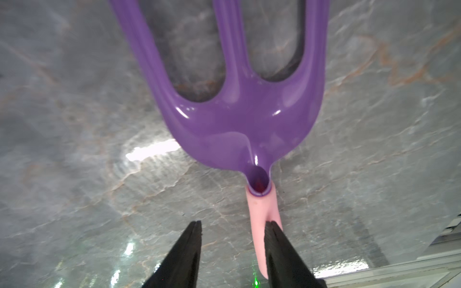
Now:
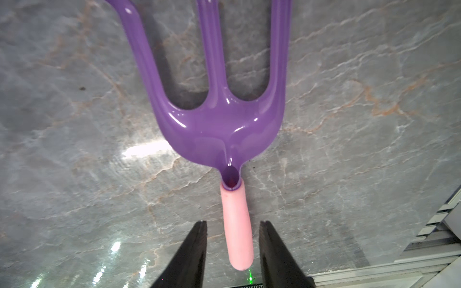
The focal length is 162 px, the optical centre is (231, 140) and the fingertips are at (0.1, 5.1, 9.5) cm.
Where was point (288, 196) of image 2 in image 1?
[287, 196]
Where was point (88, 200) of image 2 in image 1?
[52, 214]
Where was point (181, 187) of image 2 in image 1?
[156, 193]
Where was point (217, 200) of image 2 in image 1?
[203, 206]
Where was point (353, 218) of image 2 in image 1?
[367, 215]
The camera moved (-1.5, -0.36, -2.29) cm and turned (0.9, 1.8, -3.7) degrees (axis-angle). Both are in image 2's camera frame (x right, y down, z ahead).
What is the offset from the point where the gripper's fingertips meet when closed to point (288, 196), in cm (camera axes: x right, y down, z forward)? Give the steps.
In image 1: (287, 196)
Lens distortion: small
With the camera's turn undone = (287, 196) rotated by (-0.9, -1.8, 3.7) degrees = (278, 202)
Disparity in x = 278 - 288 = -10 px
Pixels from centre = 278 - 231 = 47 px
Depth = (focal length · move right - pixels from centre · move ahead) / disparity = (162 · (-1.5) - 47 · (-2.29)) / (-10) = (-243 - (-107.63)) / (-10) = -135.37 / (-10) = 13.5 cm
Right of the camera ≈ 4.8 cm
Down from the camera ≈ 4.4 cm
Offset = (right, down, depth) - fingertips = (4.8, 4.4, 13.5) - (0.1, 5.1, 9.5) = (4.7, -0.7, 4.0) cm
Is that point where the fingertips would close? no
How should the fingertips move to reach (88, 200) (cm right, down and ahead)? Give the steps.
In image 1: (52, 214)
Lens distortion: small
With the camera's turn undone = (52, 214) rotated by (-0.9, -1.8, 3.7) degrees = (34, 207)
Disparity in x = 34 - 88 = -54 px
Pixels from centre = 34 - 231 = -197 px
Depth = (focal length · move right - pixels from centre · move ahead) / disparity = (162 · (-1.5) - (-197) · (-2.29)) / (-54) = (-243 - 451.13) / (-54) = -694.13 / (-54) = 12.9 cm
Right of the camera ≈ -11.4 cm
Down from the camera ≈ 4.5 cm
Offset = (right, down, depth) - fingertips = (-11.4, 4.5, 12.9) - (0.1, 5.1, 9.5) = (-11.5, -0.6, 3.4) cm
Is that point where the fingertips would close? no
